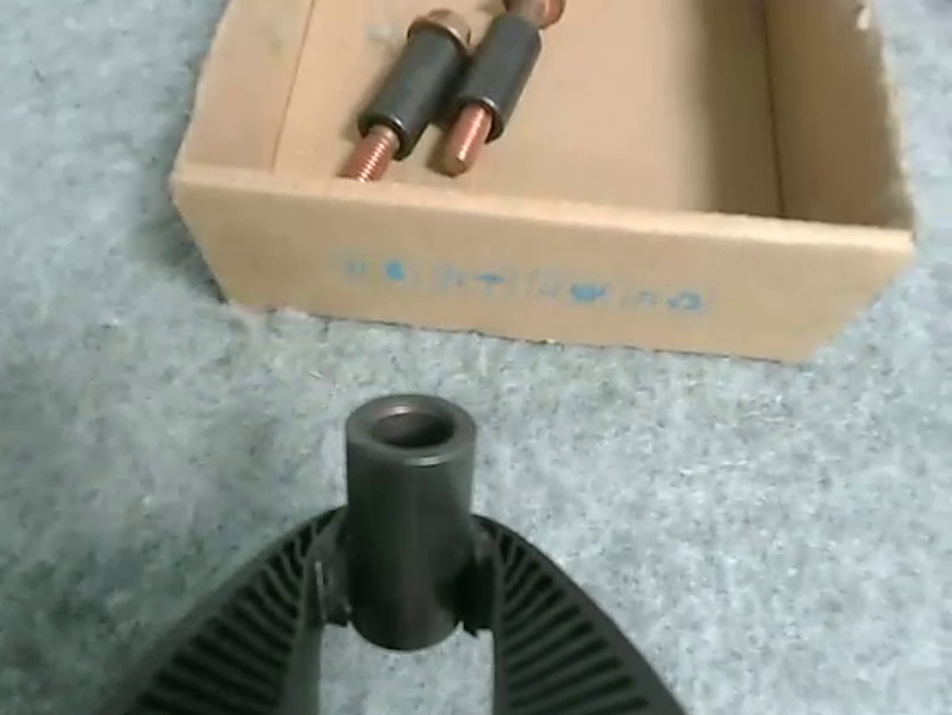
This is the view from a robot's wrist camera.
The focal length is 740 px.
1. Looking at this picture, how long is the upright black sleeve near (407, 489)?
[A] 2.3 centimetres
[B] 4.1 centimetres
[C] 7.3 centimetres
B
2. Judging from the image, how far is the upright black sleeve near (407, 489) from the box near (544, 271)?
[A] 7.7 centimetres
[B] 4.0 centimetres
A
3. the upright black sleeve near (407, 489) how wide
2.0 centimetres
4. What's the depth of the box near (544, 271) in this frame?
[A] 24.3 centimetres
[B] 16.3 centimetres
B
